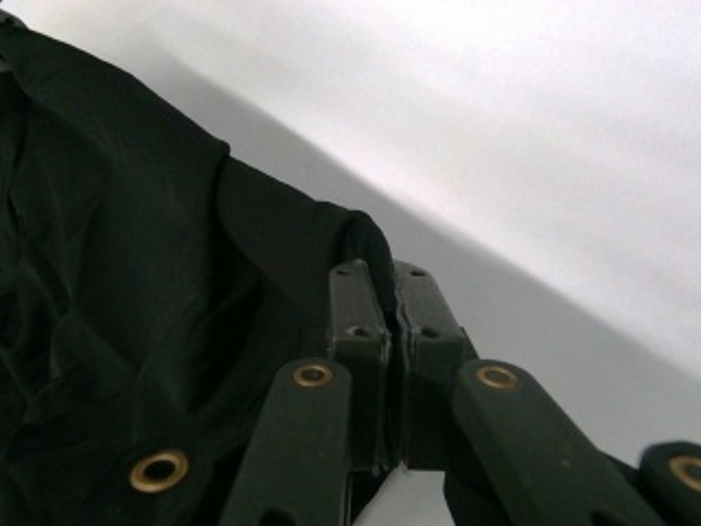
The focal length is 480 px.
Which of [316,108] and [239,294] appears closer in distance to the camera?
[239,294]

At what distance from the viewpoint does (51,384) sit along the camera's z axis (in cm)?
17.9

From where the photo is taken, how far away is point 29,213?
18.5 cm

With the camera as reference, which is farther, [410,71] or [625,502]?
[410,71]

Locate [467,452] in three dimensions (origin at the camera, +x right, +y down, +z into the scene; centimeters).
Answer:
(1.5, 2.4, 6.1)

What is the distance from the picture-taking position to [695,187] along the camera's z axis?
12.7cm

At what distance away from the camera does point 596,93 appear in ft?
0.487

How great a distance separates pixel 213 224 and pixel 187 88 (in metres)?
0.118

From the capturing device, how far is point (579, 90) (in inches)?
5.95

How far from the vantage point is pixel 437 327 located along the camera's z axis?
0.080m

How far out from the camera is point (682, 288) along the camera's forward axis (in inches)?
4.71

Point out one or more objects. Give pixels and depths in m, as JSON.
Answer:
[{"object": "cloth", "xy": [104, 286], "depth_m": 0.171}]

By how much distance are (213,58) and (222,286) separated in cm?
14.3

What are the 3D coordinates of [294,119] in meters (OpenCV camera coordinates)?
(-0.023, -0.059, 0.196)

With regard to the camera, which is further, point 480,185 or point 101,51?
point 101,51

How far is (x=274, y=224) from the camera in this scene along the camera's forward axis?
0.491ft

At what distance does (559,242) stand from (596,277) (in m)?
0.014

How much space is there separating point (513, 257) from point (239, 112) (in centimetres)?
13.9
